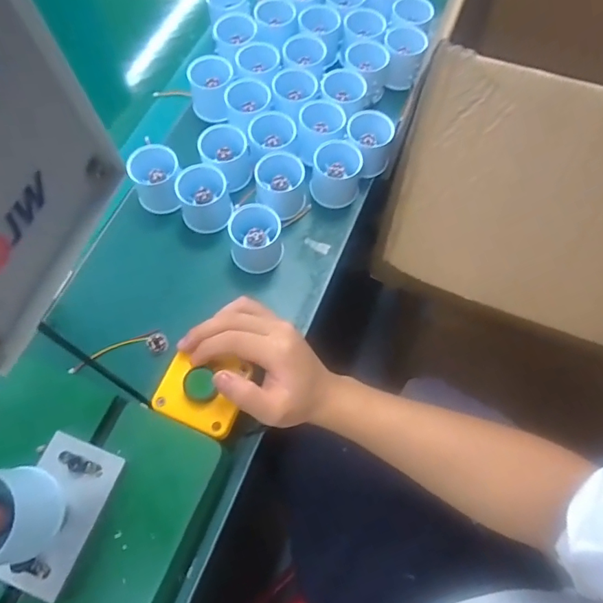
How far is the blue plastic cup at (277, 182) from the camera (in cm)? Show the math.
Edge pixels: (281, 151), (281, 221)
Real size: about 7.6 cm
Size in the image = 221 - 151 = 70 px
Focal length: about 470 px
Distance = focal length * real size / size in the image = 470 * 7.6 / 70 = 51.0 cm
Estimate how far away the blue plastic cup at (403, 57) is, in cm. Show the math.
Edge pixels: (406, 24), (406, 90)
Real size: about 8.3 cm
Size in the image = 90 - 24 = 66 px
Distance = focal length * real size / size in the image = 470 * 8.3 / 66 = 59.1 cm
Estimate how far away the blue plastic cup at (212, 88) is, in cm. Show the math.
Edge pixels: (210, 54), (210, 124)
Real size: about 8.2 cm
Size in the image = 124 - 54 = 70 px
Distance = focal length * real size / size in the image = 470 * 8.2 / 70 = 55.1 cm
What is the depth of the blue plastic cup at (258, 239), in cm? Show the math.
Edge pixels: (255, 203), (255, 274)
Real size: about 7.4 cm
Size in the image = 274 - 203 = 71 px
Distance = focal length * real size / size in the image = 470 * 7.4 / 71 = 49.0 cm
